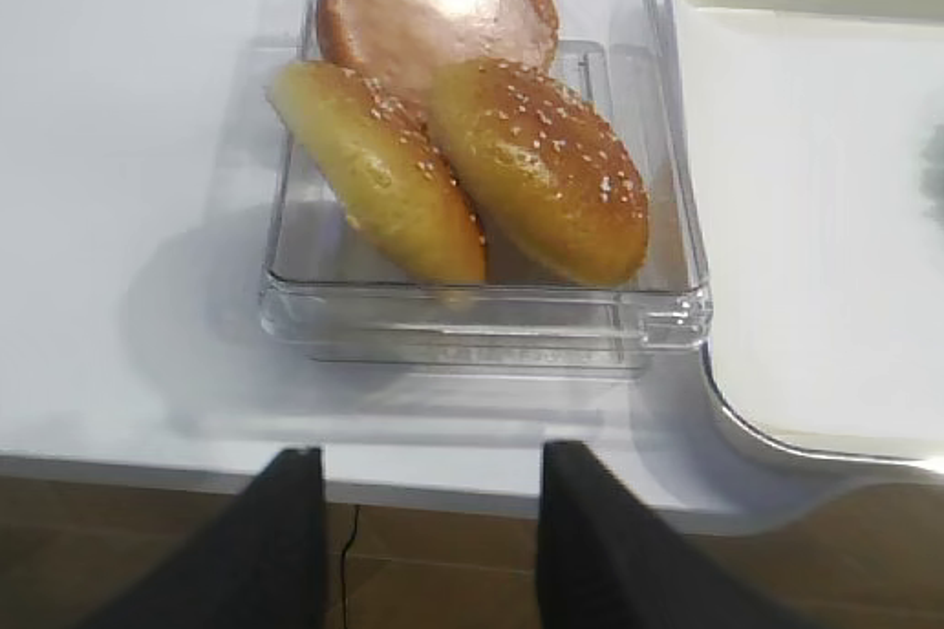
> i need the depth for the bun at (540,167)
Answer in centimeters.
27.9 cm
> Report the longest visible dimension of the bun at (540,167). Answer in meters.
0.094 m
